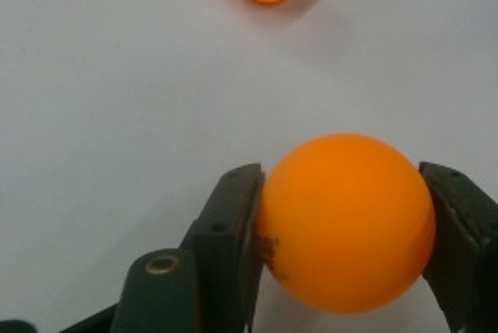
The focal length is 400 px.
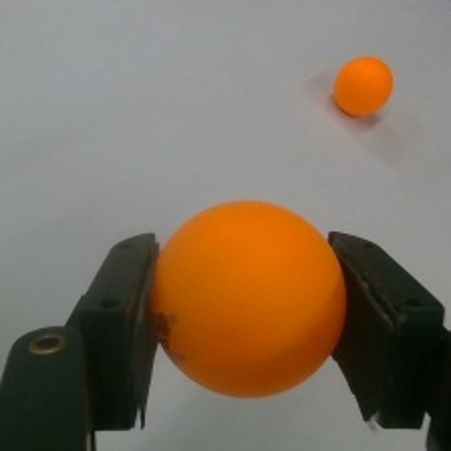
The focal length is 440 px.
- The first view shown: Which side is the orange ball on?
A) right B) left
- A
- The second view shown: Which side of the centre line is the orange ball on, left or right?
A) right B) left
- A
